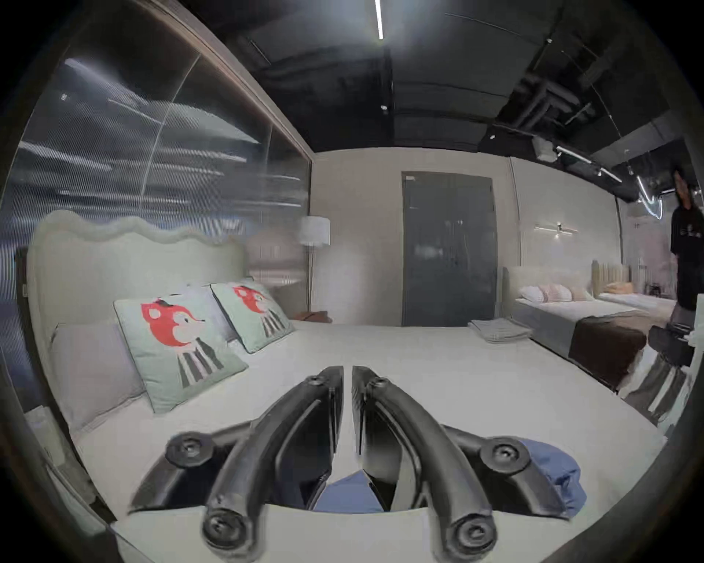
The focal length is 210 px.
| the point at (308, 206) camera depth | 9.7ft |
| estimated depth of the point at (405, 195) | 9.0ft |
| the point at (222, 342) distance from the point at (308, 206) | 8.8ft |
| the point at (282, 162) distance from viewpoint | 7.0ft |
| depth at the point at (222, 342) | 2.2ft |
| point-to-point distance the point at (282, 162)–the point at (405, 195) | 5.6ft |
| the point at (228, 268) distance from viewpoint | 4.2ft |
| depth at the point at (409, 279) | 9.3ft |
